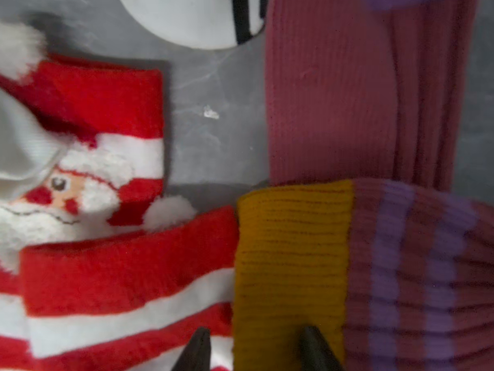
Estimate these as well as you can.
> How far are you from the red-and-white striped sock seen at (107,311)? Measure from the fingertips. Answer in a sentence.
From the fingertips, the distance to the red-and-white striped sock seen at (107,311) comes to 4.9 cm.
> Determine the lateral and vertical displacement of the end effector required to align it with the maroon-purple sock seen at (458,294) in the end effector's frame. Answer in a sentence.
To center the maroon-purple sock seen at (458,294) on the tool axis, the gripper moves 7.3 cm right and 1.3 cm up.
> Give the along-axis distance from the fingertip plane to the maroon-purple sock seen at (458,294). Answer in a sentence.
The forward offset of the maroon-purple sock seen at (458,294) from the gripper's fingertips along the gripper's axis is 0.8 cm.
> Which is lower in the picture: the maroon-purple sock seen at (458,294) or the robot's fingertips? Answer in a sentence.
In the picture, the robot's fingertips appear lower than the maroon-purple sock seen at (458,294).
